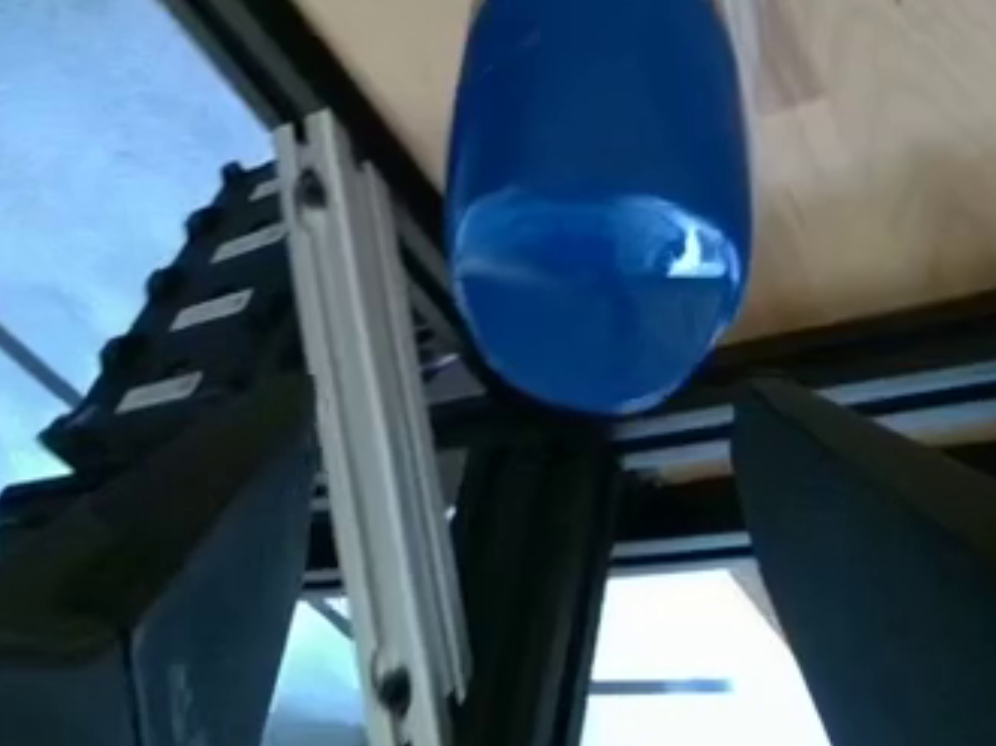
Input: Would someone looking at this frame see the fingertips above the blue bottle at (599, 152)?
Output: no
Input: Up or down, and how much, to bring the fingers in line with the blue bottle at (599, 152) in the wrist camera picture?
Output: 3 cm up
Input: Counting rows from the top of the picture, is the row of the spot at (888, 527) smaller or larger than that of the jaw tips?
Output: larger
